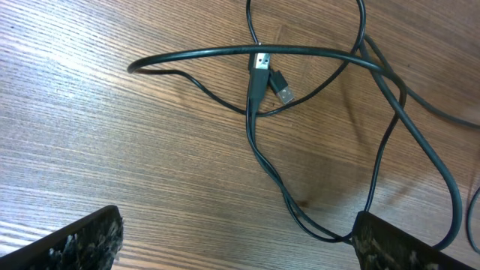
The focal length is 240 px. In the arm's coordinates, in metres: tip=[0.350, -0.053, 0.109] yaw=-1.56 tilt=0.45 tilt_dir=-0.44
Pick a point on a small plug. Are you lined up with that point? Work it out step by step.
Small plug: at (279, 85)
Where the gripper would land: (210, 166)
Error right in the image ≈ 0.058 m
Error up in the image ≈ 0.072 m
Image right, in the arm's axes = (cos(yaw), sin(yaw)) = (cos(-1.56), sin(-1.56)) = (0.011, -1.000)
Image up, in the arm's axes = (-sin(yaw), cos(yaw)) = (1.000, 0.011)
Move = error right · image right + error up · image up = 0.058 · (0.011, -1.000) + 0.072 · (1.000, 0.011) = (0.073, -0.057) m
Goal = tip + move = (0.350, -0.053) + (0.073, -0.057) = (0.423, -0.110) m
Length of the move = √(0.073² + (-0.057)²) = 0.093 m
Lined up (within 0.02 m)? 0.093 ≥ 0.02, so no
